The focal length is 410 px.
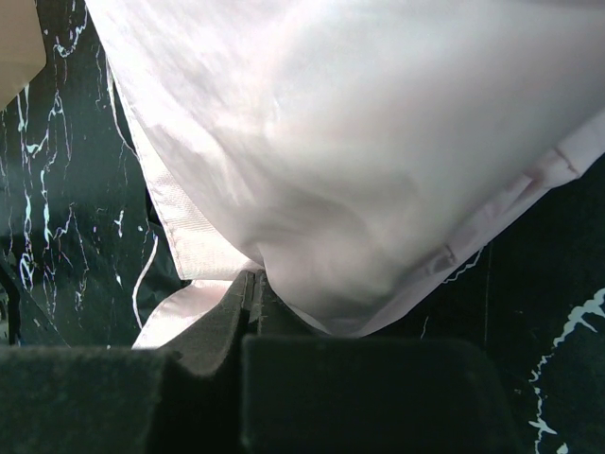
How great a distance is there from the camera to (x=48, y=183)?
26.4 cm

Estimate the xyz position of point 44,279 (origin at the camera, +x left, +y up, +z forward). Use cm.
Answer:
(19.7, -4.0, 29.9)

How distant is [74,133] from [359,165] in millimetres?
196

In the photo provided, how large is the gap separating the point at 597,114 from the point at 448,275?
0.162 feet

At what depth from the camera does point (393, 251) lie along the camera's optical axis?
0.368 ft

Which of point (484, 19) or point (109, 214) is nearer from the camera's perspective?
point (484, 19)

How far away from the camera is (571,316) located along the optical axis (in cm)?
9.8

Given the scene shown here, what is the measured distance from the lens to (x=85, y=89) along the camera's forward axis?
214mm

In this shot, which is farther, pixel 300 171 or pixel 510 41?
pixel 300 171

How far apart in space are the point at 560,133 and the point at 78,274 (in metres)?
0.268

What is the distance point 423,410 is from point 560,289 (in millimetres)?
85

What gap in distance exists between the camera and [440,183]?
101 millimetres

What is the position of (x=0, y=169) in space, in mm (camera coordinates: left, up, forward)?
(249, 47, 320)

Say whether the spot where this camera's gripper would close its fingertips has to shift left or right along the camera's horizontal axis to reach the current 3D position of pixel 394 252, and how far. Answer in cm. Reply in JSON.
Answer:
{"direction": "right", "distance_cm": 4.2}

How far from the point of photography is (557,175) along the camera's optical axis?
0.301ft

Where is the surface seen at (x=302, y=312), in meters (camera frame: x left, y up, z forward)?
(0.000, -0.028, 0.134)

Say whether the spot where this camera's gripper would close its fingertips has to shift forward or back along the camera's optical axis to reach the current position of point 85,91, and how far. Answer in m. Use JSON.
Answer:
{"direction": "forward", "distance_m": 0.066}

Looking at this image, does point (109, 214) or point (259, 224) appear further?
point (109, 214)

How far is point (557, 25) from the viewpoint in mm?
82

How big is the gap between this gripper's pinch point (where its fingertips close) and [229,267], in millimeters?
20

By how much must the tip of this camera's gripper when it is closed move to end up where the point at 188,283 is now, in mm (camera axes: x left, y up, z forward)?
(34, -6, 33)

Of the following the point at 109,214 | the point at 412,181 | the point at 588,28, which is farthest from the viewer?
the point at 109,214

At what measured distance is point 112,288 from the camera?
0.234m

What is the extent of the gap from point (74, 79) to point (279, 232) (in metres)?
0.171

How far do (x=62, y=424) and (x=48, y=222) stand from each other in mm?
295

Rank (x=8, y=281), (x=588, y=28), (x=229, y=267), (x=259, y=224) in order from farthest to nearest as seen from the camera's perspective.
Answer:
(x=8, y=281) > (x=229, y=267) > (x=259, y=224) > (x=588, y=28)

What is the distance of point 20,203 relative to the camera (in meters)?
0.304
